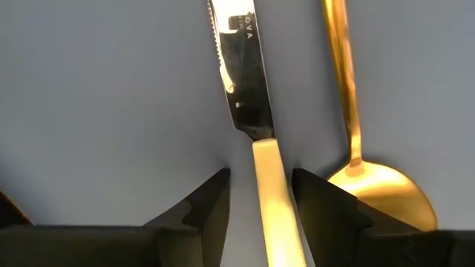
Best lateral move for the gripper to clear the gold spoon seen at (356, 149): left.
In the photo, the yellow-handled knife seen at (256, 141) appears, relative to the gold spoon seen at (356, 149), more to the left.
